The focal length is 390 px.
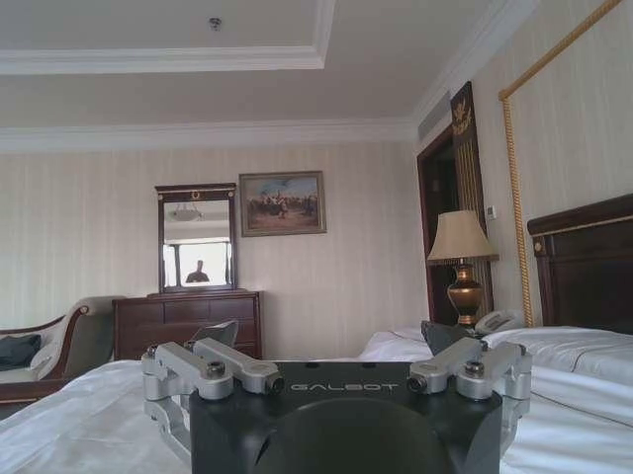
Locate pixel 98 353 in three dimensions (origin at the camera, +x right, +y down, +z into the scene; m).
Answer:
(-1.739, 0.928, 3.123)

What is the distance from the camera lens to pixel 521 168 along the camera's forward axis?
2.154m

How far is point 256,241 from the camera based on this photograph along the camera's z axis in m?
3.658

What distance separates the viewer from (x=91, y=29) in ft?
8.061

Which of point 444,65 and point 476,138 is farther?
point 444,65

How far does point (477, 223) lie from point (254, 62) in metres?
1.910

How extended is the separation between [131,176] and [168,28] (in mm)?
1601

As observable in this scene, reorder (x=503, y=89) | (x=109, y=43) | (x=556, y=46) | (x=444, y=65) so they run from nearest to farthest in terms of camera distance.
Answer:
(x=556, y=46) → (x=503, y=89) → (x=109, y=43) → (x=444, y=65)

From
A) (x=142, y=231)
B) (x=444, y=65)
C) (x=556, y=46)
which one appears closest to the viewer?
(x=556, y=46)

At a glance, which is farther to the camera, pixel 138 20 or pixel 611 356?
pixel 138 20

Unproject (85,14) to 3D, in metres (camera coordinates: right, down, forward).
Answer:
(-1.374, -1.367, 2.325)

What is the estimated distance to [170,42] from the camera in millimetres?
2638

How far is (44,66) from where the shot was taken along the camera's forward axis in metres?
2.684

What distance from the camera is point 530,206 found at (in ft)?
6.840

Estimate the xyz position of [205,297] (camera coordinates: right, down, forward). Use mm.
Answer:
(-855, 468, 3093)

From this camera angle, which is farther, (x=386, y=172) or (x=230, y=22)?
(x=386, y=172)

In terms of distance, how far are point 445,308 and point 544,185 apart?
181.7 centimetres

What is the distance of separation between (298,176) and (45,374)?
2.565 metres

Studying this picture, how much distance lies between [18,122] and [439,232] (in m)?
3.722

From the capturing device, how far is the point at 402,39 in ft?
8.466

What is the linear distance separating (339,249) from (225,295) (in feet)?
3.891

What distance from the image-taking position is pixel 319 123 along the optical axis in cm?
380.5

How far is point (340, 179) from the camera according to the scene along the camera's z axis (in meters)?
3.778
